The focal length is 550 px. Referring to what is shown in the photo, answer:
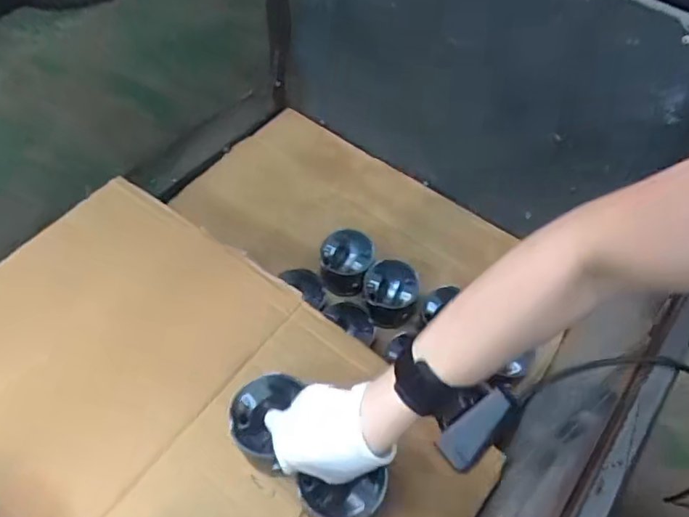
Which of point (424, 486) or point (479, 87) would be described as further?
point (479, 87)

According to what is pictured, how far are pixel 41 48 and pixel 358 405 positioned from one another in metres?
1.456

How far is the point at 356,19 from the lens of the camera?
0.857 metres

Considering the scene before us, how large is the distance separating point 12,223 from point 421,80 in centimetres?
97.3

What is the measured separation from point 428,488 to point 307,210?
22.01 inches

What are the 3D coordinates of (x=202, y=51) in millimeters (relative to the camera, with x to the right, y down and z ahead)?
(-382, -560, 1481)

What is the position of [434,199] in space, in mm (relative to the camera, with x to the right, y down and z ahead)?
(173, -114, 1051)

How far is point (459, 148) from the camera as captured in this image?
987 mm

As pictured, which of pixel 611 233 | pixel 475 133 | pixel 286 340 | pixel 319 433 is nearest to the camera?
pixel 611 233

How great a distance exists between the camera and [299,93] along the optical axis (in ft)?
3.541

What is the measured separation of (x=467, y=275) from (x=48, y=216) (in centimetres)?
97.3

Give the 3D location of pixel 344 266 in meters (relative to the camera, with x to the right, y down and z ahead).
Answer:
(0.000, 0.014, 0.907)

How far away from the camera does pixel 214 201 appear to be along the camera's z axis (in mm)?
977

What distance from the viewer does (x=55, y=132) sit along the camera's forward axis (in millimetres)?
1323

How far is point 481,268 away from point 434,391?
0.557 m

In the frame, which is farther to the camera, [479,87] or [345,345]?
[479,87]

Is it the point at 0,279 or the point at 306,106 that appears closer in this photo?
the point at 0,279

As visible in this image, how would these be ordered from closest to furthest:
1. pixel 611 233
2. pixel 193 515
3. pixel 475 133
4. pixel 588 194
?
pixel 611 233, pixel 193 515, pixel 588 194, pixel 475 133

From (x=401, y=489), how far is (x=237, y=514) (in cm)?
18.2

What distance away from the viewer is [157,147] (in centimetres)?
134.6

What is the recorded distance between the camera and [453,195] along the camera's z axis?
104.8 centimetres

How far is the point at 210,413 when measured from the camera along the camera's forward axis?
0.638m

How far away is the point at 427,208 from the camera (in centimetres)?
103.7
